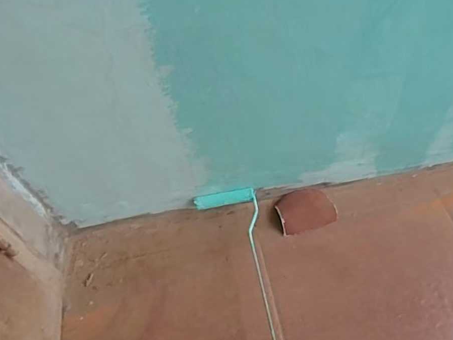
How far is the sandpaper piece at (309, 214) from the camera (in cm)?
75.1
